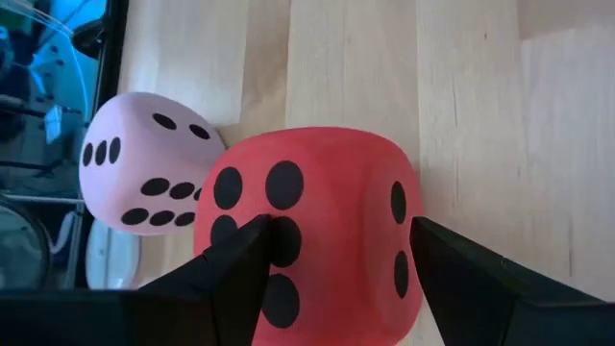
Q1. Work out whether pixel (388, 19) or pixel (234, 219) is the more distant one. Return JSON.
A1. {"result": "pixel (388, 19)"}

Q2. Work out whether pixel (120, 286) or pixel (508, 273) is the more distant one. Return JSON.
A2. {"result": "pixel (120, 286)"}

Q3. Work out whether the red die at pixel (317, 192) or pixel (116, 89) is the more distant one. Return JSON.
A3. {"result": "pixel (116, 89)"}

